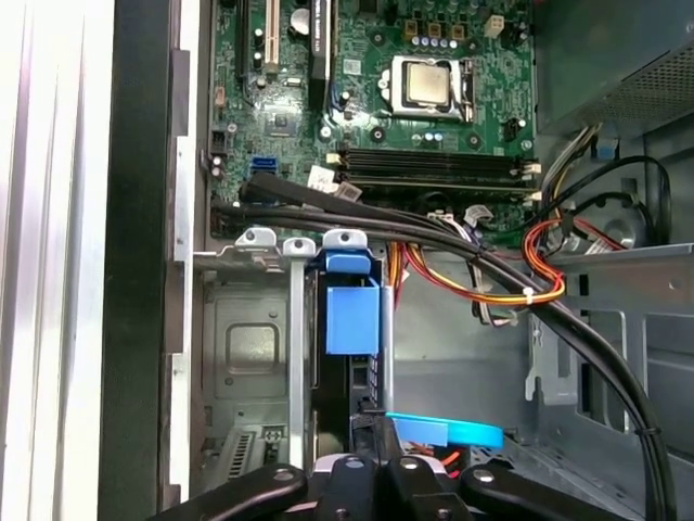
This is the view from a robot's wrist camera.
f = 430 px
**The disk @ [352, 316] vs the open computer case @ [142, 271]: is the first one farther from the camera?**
Yep.

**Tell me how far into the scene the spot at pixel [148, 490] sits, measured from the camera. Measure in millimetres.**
Somewhere near 138 millimeters.

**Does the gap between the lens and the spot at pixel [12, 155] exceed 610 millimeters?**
Nope.

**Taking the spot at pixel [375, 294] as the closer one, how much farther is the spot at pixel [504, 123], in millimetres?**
161 millimeters behind.

